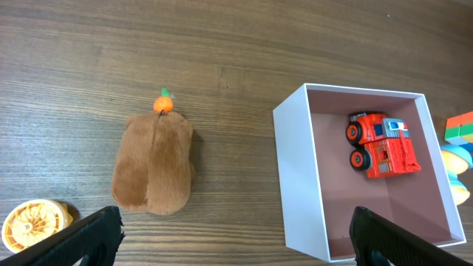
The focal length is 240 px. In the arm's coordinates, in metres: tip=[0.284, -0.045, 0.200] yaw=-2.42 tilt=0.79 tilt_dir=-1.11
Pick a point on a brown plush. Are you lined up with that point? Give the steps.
Brown plush: at (153, 173)
Where the gripper would land, going straight down: (190, 210)
Error right in the picture: about -0.042 m
Error up in the picture: about 0.032 m
Picture right, in the arm's axes = (cos(yaw), sin(yaw)) = (cos(-2.42), sin(-2.42)) = (-0.751, -0.661)
Picture up, in the arm's axes = (-sin(yaw), cos(yaw)) = (0.661, -0.751)
Move = error right * picture right + error up * picture up = -0.042 * (-0.751, -0.661) + 0.032 * (0.661, -0.751) = (0.053, 0.004) m
Target = tip + move = (0.284, -0.045) + (0.053, 0.004) = (0.337, -0.041) m
Distance to move = sqrt(0.053^2 + 0.004^2) = 0.053 m
Lined up (within 0.02 m)? 0.053 >= 0.02, so no
